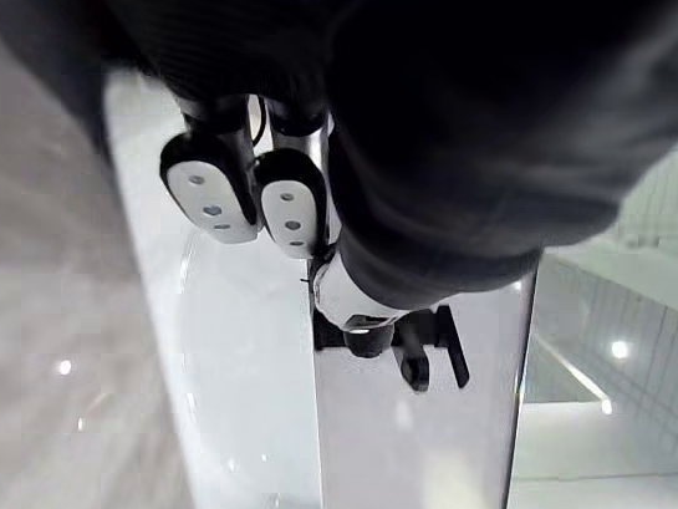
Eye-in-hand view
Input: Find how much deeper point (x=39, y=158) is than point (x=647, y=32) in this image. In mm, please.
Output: Something like 75mm.
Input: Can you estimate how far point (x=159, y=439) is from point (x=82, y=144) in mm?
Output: Just about 213mm.
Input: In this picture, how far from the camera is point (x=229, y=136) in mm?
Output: It's about 97mm away.
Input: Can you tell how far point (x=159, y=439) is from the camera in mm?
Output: It's roughly 265mm from the lens.
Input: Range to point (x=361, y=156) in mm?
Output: Close to 61mm.
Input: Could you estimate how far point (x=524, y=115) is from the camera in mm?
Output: 47mm, roughly.
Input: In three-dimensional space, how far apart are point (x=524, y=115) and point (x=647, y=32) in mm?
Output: Somewhere around 15mm.
